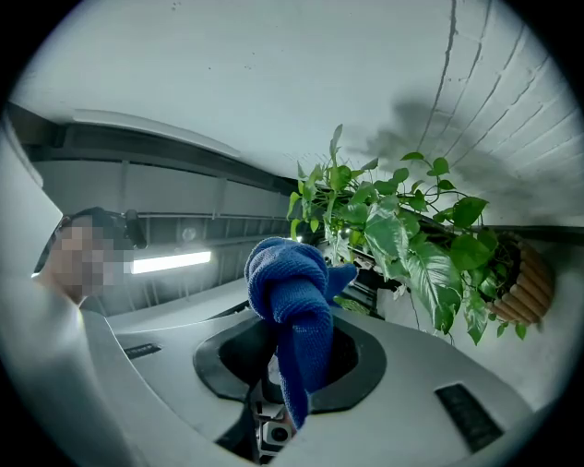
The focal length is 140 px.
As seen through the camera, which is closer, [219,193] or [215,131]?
[215,131]

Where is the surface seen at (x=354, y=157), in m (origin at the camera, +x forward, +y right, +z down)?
(0.827, 0.421, -0.514)

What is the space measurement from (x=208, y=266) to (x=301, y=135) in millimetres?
2788

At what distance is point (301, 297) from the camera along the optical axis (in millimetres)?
66

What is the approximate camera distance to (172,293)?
2.021 meters

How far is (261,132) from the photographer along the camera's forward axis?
861mm

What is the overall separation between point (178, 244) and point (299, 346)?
8.184 ft

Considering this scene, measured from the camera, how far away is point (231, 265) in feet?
9.883

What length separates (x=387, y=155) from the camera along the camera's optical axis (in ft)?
2.025

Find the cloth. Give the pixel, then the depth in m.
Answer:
(293, 308), 0.063 m

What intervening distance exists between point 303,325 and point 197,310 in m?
3.025

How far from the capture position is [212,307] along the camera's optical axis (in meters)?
2.304

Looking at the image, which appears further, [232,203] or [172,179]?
[232,203]

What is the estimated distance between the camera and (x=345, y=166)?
1.669 feet

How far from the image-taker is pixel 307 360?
0.060 metres

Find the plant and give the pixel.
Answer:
[403, 239]

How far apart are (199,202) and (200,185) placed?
243 mm

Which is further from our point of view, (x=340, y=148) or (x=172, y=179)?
(x=172, y=179)

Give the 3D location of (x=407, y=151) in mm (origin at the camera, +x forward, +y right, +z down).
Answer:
(498, 551, -393)
